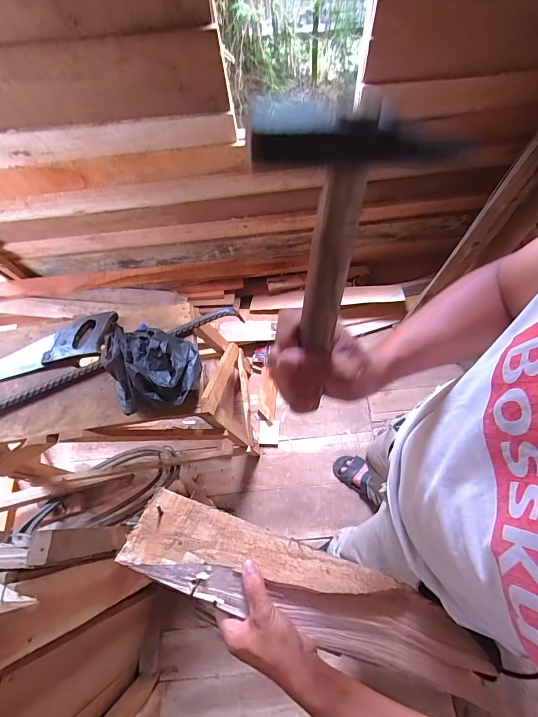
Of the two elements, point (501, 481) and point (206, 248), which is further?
point (206, 248)

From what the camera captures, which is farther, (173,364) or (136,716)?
(136,716)

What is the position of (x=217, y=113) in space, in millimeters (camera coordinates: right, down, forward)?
(-138, -680, 976)

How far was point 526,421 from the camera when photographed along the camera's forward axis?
0.776 ft

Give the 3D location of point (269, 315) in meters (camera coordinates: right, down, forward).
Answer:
(0.005, -0.186, 1.513)

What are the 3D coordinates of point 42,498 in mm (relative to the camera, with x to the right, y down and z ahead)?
(-785, 484, 1287)

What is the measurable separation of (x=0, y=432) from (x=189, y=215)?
89.2 cm

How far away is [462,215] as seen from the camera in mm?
1276

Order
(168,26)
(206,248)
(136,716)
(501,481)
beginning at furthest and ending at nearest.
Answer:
(206,248), (136,716), (168,26), (501,481)

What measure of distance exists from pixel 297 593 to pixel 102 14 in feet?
3.806

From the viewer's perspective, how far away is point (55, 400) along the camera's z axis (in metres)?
0.866

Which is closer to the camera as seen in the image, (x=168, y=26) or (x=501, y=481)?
(x=501, y=481)

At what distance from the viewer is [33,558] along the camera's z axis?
61.8 centimetres

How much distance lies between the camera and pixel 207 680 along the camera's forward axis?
3.824 ft

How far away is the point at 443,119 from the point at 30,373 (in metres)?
1.311

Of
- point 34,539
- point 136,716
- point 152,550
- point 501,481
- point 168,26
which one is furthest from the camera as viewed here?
point 136,716

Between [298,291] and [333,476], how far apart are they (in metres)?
0.778

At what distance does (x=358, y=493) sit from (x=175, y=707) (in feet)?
2.898

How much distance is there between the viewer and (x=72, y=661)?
0.835 metres

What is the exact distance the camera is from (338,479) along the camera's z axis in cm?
131.9

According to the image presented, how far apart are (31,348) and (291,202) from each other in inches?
35.85

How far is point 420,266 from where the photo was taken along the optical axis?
5.008 feet

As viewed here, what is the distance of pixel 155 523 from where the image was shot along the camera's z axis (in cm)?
45.7
